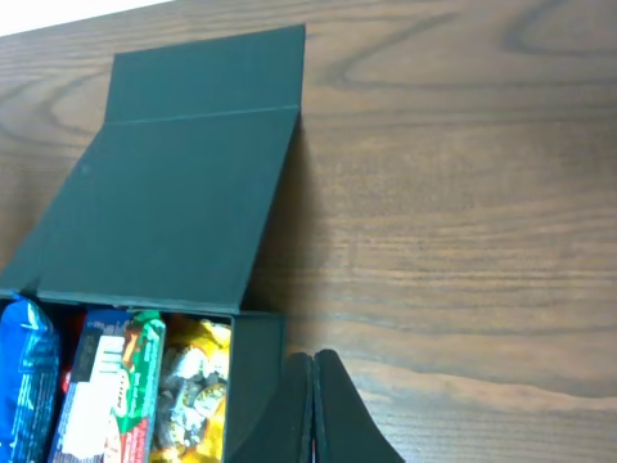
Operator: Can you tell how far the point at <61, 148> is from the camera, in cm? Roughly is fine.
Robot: ~42 centimeters.
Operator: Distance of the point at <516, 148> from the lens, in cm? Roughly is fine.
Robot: ~29 centimeters.
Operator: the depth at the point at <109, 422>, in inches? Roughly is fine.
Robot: ~10 inches.
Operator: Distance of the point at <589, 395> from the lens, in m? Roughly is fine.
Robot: ~0.25 meters.
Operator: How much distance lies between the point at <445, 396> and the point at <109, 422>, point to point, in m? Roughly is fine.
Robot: ~0.22 meters.
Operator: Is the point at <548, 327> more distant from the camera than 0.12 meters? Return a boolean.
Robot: True
